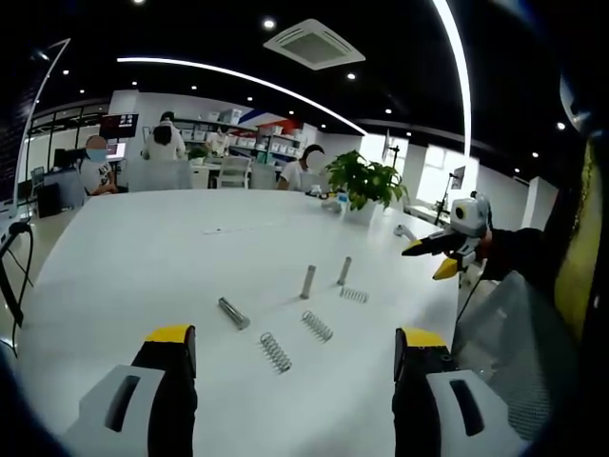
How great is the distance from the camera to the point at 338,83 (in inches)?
125.15

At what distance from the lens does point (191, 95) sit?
3.764 m

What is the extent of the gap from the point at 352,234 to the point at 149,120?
5.614 m

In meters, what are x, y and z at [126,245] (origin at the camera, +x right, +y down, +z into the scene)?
(-0.386, 0.017, 0.328)

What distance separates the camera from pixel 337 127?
19.637 feet

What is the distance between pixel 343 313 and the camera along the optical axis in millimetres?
303

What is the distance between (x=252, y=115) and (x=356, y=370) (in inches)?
245.61

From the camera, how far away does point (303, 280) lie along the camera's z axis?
37.7 cm

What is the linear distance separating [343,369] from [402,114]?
512.8 cm

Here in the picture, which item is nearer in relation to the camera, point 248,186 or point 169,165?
point 169,165

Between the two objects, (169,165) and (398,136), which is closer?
(169,165)

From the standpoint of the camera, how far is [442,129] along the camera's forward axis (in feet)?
10.370

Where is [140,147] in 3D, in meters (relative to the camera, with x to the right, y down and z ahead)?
(-4.000, -2.289, 3.527)

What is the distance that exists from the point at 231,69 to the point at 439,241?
4096 millimetres

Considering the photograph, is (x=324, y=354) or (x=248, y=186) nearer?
(x=324, y=354)

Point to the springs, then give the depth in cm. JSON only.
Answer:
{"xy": [276, 350], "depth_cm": 21.3}

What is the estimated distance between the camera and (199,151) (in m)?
2.910

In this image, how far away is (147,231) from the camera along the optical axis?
0.411 metres
